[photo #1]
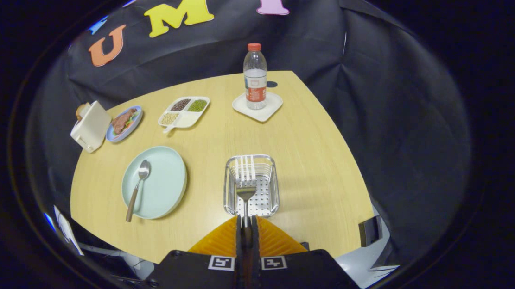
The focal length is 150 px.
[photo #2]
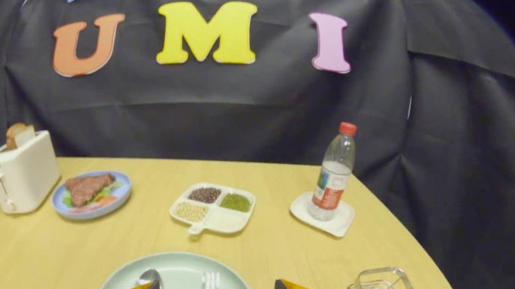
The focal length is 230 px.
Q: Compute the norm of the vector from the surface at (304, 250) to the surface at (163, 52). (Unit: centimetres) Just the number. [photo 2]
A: 80.9
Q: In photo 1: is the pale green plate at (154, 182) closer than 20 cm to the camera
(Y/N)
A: N
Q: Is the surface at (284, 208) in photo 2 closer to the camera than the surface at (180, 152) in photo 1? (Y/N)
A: N
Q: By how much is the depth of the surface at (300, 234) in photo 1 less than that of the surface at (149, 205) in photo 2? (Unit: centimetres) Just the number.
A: 21.7
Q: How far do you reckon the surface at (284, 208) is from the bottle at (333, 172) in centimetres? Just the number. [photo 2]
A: 15.4
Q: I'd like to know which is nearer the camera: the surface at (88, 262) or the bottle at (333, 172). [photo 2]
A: surface at (88, 262)
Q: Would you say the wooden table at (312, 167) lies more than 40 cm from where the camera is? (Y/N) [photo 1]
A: N
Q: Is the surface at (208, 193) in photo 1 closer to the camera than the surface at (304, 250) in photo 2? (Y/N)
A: Y
